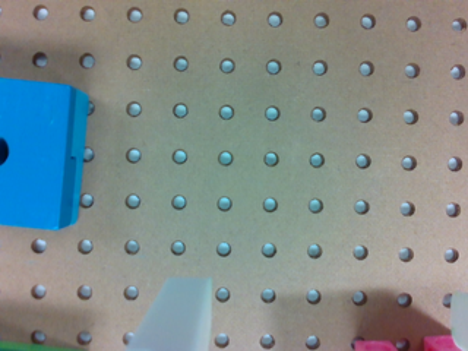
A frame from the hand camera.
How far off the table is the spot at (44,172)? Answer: Its height is 2.6 centimetres.
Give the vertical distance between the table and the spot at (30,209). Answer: Its height is 2.7 centimetres.
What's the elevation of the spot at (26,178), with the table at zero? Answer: Its height is 2.7 centimetres.
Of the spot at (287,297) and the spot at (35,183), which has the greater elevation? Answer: It's the spot at (35,183).
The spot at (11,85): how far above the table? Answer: It's 2.6 centimetres up.
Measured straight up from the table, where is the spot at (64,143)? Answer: Its height is 2.6 centimetres.
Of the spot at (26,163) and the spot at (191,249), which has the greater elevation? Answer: It's the spot at (26,163).
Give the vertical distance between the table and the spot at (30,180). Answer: It's 2.7 centimetres up.
